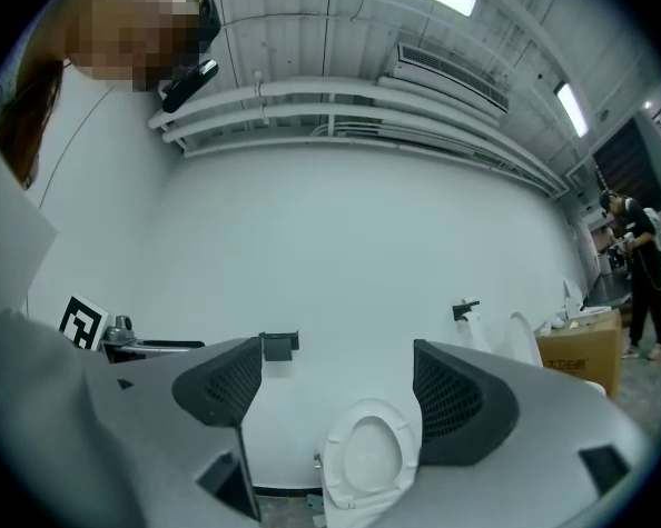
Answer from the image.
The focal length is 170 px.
Length of the straight line joining the surface at (343, 241) and the surface at (337, 312)? Tell me briefly. -> About 41.9 centimeters.
Is the surface at (435, 248) less than 200 centimeters out from the lens? -> yep
What depth would a depth sensor at the camera report for the surface at (315, 255)? Answer in a sentence. -> Its depth is about 96.8 centimeters.
Is the surface at (343, 241) less than 50 centimeters away from where the picture was taken? -> nope
Which is farther away in this picture, the surface at (307, 227) or the surface at (337, 312)? Tell me briefly. -> Looks like the surface at (307, 227).
Can you measure the surface at (315, 255) to the surface at (323, 307)? Tell me briefly. -> Straight line: 30.0 centimeters.
Can you tell how far the surface at (323, 307) is from the camera? Tell me briefly. -> 88.1 centimeters, roughly.
